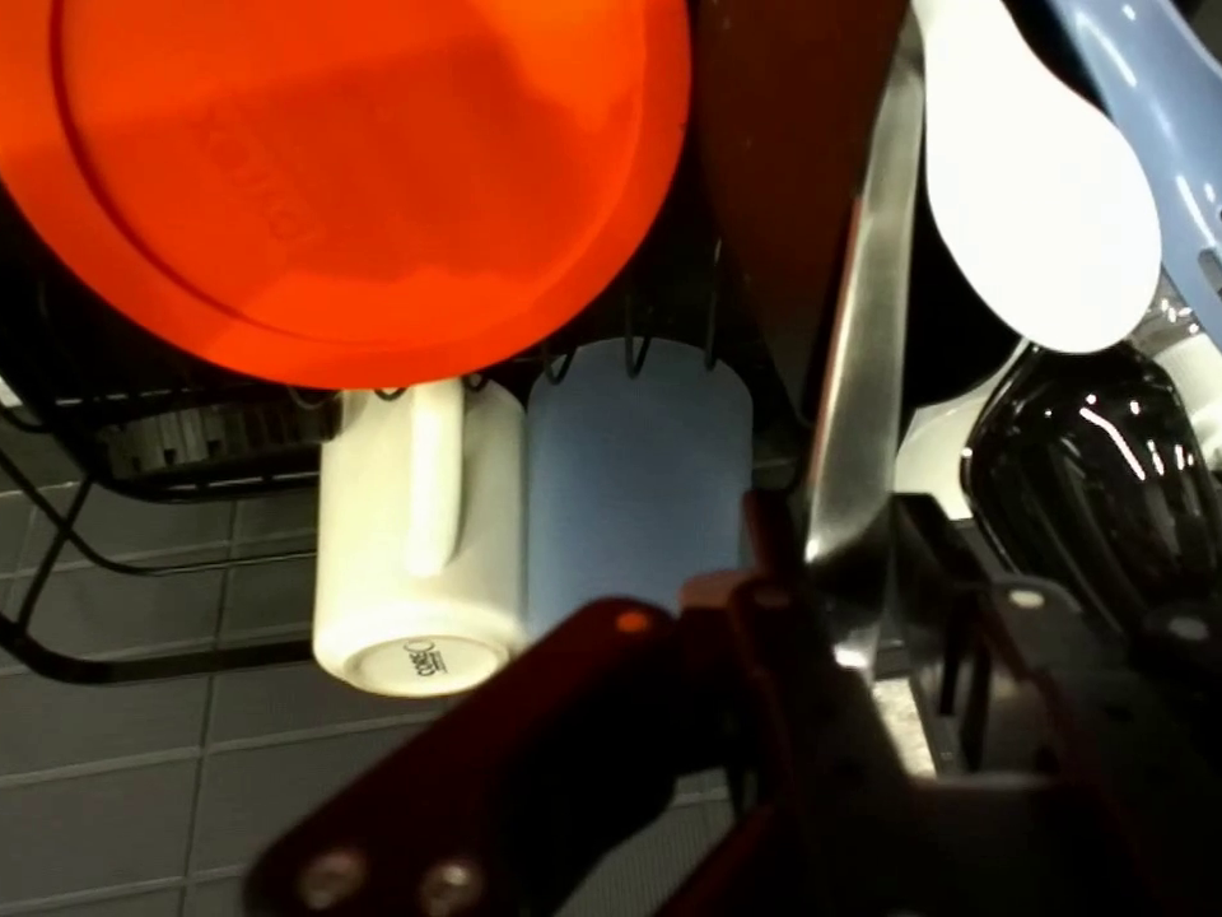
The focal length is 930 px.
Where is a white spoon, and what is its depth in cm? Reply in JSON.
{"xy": [1038, 186], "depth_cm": 15.6}
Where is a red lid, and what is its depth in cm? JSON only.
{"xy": [343, 182], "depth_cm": 23.0}
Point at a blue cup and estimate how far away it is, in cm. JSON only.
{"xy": [637, 441], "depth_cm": 31.2}
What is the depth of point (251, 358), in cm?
24.2
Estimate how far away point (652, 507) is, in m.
0.30
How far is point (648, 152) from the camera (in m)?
0.24
